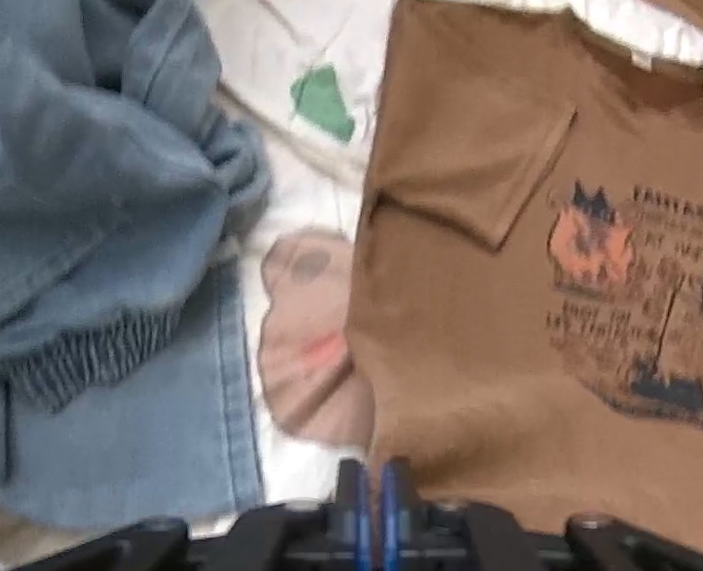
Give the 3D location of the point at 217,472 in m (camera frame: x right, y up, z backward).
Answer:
(-0.083, -0.114, -0.378)

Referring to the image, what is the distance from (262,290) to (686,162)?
1.396 ft

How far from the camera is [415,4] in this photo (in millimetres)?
562

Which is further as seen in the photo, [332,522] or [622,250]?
[622,250]

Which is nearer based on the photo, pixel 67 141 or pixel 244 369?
pixel 67 141

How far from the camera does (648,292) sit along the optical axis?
494mm

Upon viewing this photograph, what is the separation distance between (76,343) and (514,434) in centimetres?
28.9

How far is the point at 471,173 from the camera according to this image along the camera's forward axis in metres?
0.514

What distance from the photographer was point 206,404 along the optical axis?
0.396 m

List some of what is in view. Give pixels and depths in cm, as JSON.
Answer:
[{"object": "brown graphic T-shirt", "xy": [592, 267], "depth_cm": 49.6}]

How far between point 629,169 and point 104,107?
1.464 feet

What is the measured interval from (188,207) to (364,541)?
0.320 m

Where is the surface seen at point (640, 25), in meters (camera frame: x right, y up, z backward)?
(0.332, 0.304, -0.649)

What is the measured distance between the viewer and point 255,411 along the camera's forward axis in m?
0.405

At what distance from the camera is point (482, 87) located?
552mm

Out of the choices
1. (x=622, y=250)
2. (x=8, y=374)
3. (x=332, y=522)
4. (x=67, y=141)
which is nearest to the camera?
(x=332, y=522)

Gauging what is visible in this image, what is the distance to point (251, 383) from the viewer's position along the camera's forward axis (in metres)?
0.414

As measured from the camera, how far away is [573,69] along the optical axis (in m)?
0.584
